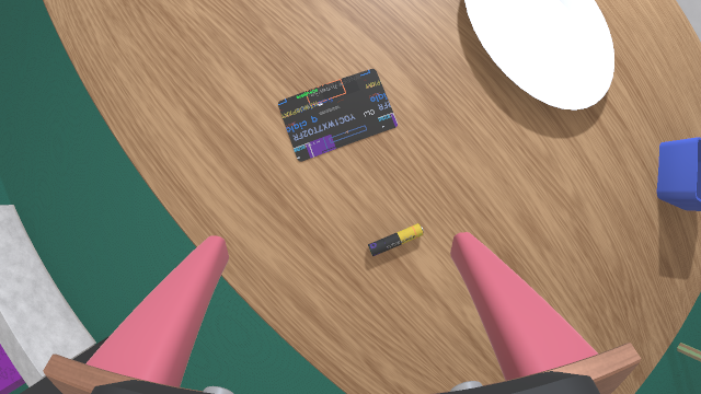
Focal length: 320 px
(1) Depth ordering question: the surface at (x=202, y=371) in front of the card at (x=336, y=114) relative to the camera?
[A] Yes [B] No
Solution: [B]
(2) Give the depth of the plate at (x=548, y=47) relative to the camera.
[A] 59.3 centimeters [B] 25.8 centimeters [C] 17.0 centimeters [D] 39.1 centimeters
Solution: [B]
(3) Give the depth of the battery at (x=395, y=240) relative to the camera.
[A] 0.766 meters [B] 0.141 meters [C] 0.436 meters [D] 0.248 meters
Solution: [D]
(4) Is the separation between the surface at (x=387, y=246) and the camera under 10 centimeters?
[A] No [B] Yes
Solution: [A]
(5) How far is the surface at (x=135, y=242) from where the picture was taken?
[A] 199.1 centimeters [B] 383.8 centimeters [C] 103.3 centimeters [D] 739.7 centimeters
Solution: [C]
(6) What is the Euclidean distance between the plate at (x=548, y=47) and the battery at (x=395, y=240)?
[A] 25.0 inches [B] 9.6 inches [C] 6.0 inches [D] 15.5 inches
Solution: [B]
